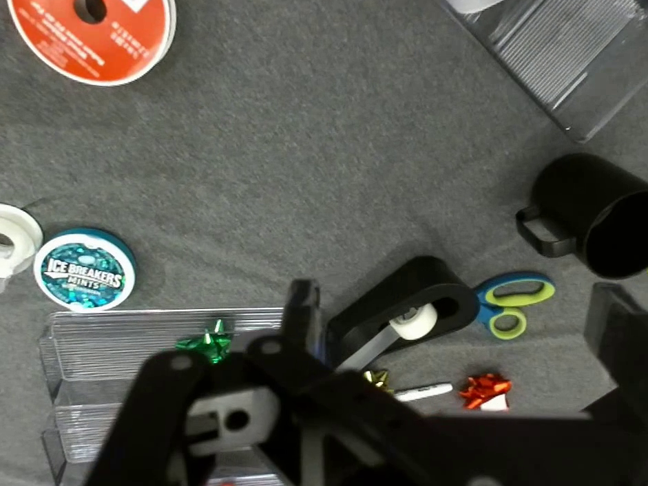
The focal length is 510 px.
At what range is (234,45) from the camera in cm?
38.6

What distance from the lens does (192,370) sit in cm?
10.6

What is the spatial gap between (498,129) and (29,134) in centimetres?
38.0

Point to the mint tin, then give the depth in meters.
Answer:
[86,271], 0.444 meters

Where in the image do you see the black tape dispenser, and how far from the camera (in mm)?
[391, 299], 469 mm

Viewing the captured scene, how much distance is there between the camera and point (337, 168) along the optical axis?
443 millimetres

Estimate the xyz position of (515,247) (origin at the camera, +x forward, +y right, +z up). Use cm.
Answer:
(50.6, 19.7, -0.5)

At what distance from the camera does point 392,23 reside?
1.279 ft

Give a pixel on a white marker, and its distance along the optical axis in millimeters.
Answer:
(425, 392), 590 millimeters

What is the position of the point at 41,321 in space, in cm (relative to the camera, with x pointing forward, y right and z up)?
(48.4, -25.6, -7.2)

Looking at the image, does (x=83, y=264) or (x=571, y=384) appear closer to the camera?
(x=83, y=264)

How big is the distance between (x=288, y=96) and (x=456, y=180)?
0.563 ft

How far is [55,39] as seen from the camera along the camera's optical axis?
352 millimetres

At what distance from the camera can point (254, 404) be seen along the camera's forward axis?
0.373ft

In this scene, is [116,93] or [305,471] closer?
[305,471]

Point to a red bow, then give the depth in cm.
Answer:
[484, 389], 58.9 cm

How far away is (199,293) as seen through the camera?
490 mm

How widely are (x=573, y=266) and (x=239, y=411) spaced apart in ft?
1.66

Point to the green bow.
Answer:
[208, 344]

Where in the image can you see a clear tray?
(94, 354)

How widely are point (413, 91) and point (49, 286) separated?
1.138ft

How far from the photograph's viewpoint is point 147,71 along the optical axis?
0.36 meters
